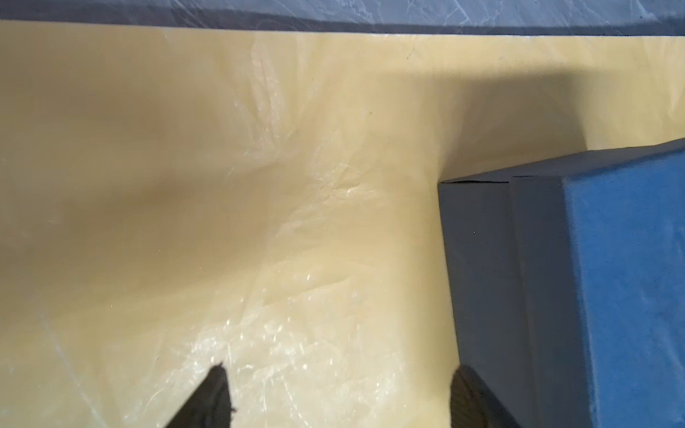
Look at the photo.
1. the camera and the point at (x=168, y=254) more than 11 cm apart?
yes
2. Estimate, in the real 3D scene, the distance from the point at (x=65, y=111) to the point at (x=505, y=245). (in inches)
7.1 in
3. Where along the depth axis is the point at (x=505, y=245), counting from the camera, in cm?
16.8 cm
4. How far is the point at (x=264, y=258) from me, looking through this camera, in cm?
16.4 cm
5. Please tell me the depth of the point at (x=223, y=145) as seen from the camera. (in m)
0.155 m
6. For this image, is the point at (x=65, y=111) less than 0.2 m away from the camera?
yes
